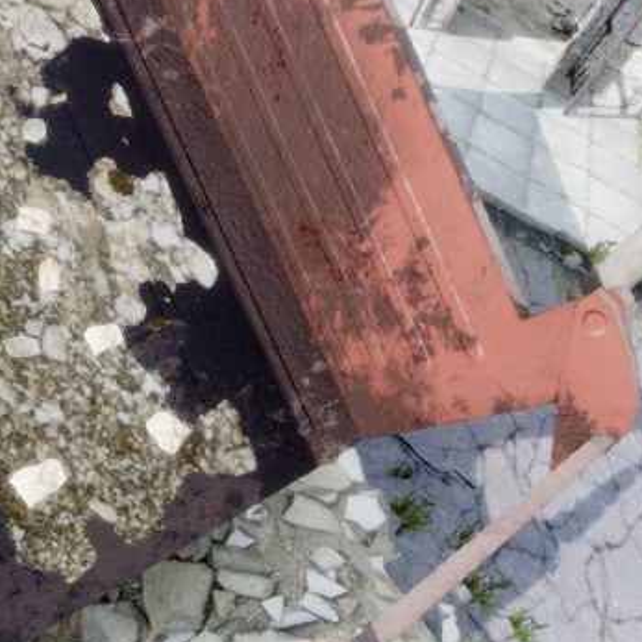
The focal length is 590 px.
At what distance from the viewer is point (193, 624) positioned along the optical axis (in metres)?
3.45

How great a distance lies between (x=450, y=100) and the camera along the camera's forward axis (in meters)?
9.22

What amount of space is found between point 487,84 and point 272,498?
8172 millimetres

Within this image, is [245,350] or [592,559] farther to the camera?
[592,559]

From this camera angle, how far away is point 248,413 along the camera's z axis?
314 centimetres

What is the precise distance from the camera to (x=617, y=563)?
5.33 m

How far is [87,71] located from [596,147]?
9067 mm

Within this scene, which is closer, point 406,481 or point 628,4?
point 406,481

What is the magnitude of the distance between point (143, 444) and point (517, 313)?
1.79 m

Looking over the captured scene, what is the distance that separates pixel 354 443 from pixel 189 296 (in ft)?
4.12

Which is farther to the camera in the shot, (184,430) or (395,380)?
(395,380)

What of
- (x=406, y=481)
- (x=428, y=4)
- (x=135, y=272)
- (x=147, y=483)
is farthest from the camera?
(x=428, y=4)

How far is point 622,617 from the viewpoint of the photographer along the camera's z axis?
5.00 metres

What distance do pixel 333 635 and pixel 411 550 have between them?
4.24 feet

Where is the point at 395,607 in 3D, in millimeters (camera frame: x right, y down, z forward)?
(198, 773, 1508)

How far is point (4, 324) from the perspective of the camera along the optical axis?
2625 millimetres

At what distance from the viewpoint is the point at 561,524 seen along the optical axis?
537 centimetres

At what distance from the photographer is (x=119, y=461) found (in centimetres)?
269

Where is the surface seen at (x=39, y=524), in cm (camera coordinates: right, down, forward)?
(-120, 88, 245)

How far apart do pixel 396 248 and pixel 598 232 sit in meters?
6.88

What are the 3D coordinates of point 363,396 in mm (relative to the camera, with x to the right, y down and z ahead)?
(241, 447, 3327)

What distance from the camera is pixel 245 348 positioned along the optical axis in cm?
324

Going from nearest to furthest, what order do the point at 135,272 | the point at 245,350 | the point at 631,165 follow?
the point at 135,272 → the point at 245,350 → the point at 631,165
